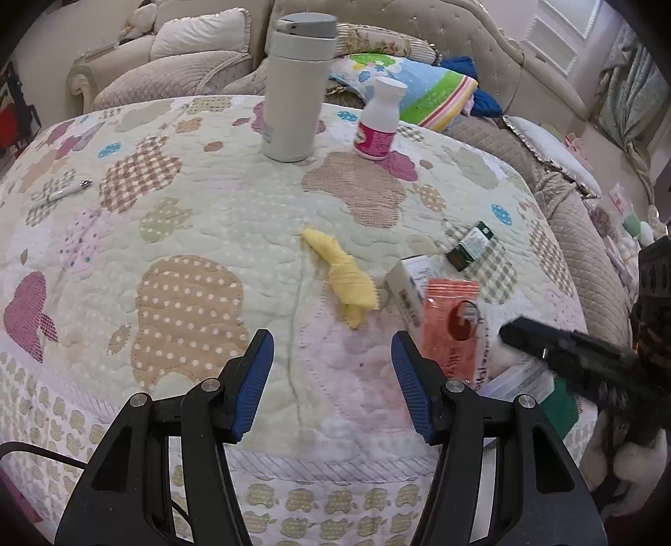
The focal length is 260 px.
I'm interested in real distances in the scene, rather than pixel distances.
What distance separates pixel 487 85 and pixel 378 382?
1632mm

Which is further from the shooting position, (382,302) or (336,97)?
(336,97)

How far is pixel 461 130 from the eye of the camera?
0.791 metres

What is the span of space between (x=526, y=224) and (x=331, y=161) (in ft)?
1.057

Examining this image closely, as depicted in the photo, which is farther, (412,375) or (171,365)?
(171,365)

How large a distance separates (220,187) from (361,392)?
0.752 feet

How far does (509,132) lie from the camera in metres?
1.123

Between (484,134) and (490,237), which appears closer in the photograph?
(490,237)

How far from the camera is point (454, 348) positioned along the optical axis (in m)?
0.153

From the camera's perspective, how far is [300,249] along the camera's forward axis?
0.714 feet

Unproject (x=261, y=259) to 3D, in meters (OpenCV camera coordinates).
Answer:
(-0.058, -0.013, 0.206)

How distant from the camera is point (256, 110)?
336 millimetres

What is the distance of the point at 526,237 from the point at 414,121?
0.657 m

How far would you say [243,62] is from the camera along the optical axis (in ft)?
3.207

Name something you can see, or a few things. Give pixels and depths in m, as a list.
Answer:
- white box (409, 290): 0.187 m
- twisted yellow wrapper (346, 279): 0.192 m
- bench cover (201, 235): 0.206 m
- orange packet (451, 332): 0.152 m
- small green box (470, 245): 0.233 m
- white flask (294, 88): 0.198 m

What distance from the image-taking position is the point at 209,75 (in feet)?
2.467

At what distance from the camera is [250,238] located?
21.4 cm

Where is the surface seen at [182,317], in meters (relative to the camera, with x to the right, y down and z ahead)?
(-0.111, 0.032, 0.167)
